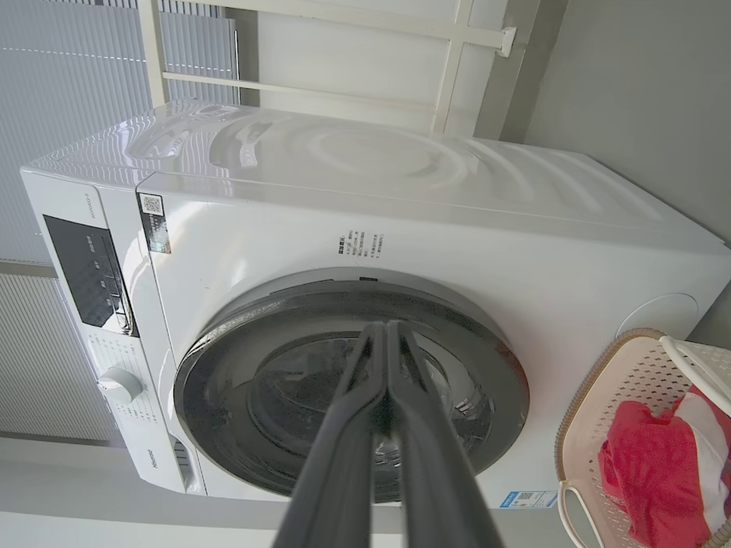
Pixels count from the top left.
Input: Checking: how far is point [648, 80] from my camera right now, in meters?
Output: Looks like 0.714m.
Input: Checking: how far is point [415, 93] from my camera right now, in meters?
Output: Looks like 1.173m.
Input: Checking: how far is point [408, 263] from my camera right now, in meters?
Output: Looks like 0.427m.
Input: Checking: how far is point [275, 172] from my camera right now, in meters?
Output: Looks like 0.503m.
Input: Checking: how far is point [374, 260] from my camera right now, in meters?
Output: Looks like 0.427m.
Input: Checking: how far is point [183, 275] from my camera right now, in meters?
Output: Looks like 0.448m.
